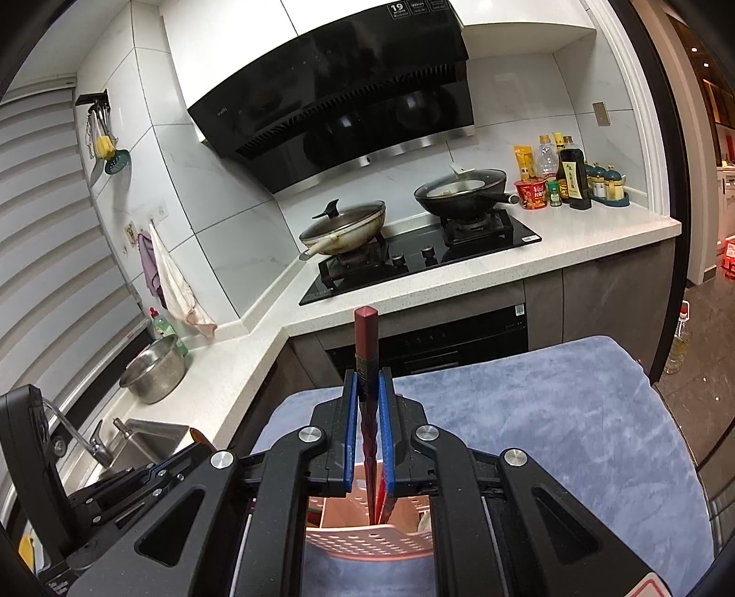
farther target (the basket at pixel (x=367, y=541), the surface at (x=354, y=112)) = surface at (x=354, y=112)
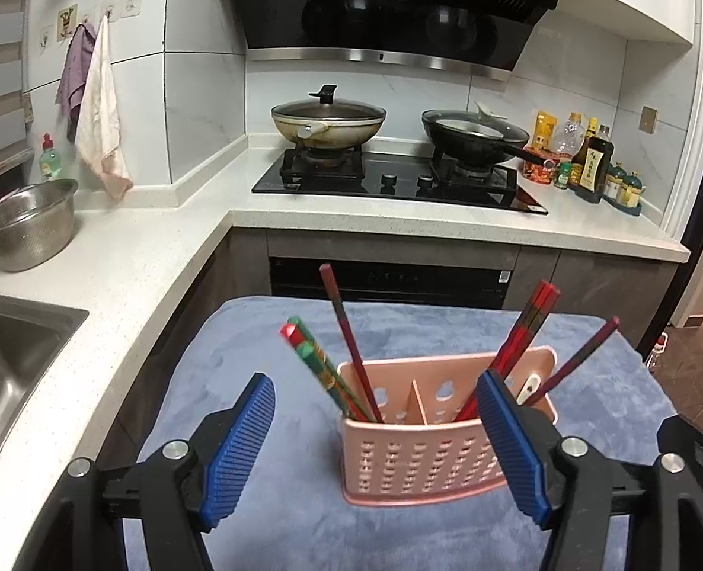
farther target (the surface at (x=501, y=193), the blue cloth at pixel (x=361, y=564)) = surface at (x=501, y=193)
